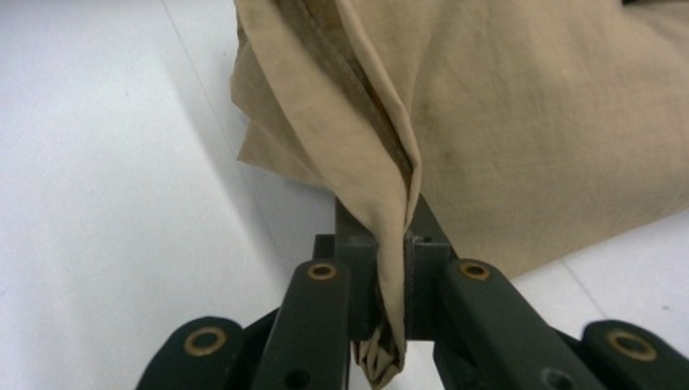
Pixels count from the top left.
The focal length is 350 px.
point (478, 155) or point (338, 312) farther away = point (478, 155)
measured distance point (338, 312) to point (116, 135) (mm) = 141
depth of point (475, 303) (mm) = 60
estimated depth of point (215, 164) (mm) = 146
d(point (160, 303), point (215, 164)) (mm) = 56
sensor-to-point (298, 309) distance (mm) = 59
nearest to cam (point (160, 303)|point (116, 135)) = point (160, 303)
